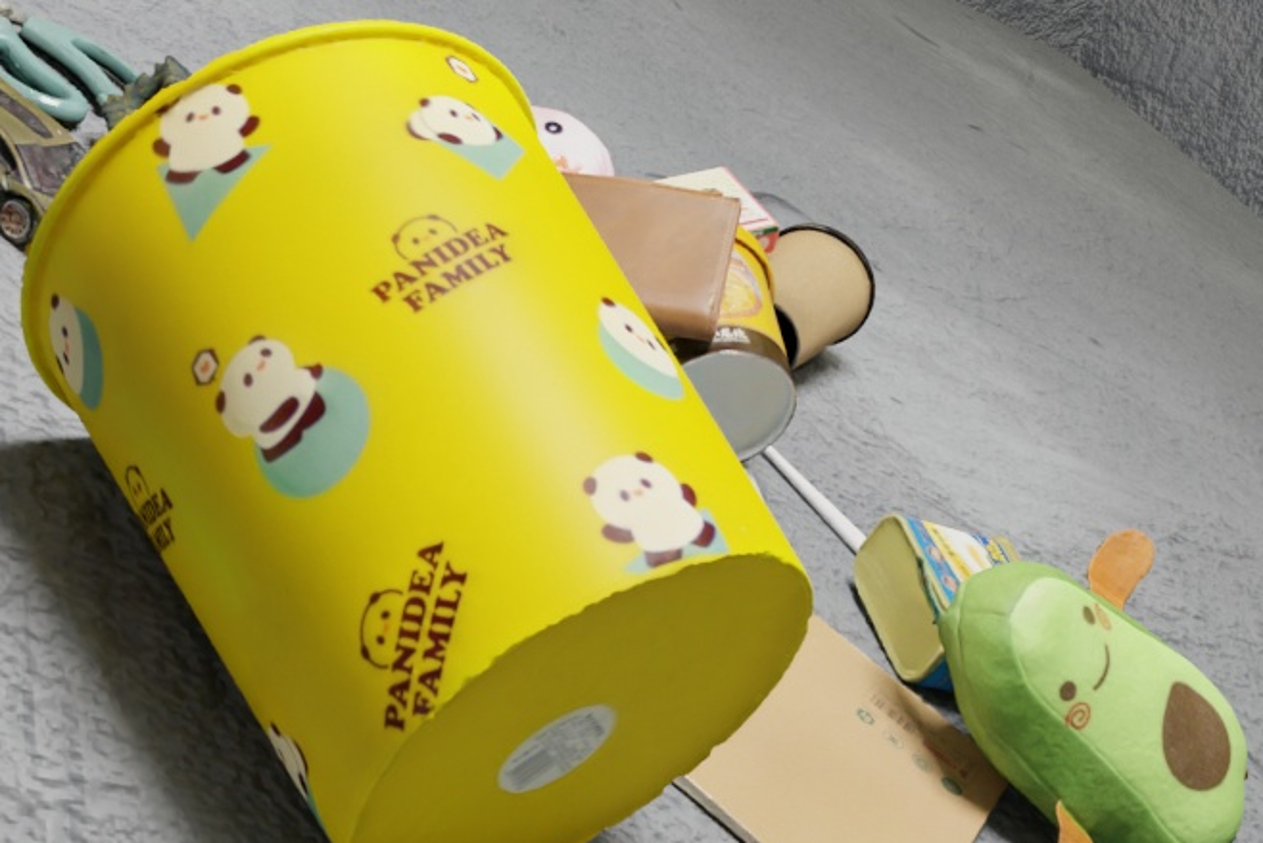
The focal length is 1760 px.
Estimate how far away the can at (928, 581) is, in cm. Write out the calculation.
Edges: (993, 537), (915, 688)
Actual size ≈ 9.4 cm
Apparent size = √((993 − 915)² + (688 − 537)²) = 170 px
Depth = focal length × actual size ÷ apparent size = 1760 × 9.4 ÷ 170 = 97.3 cm
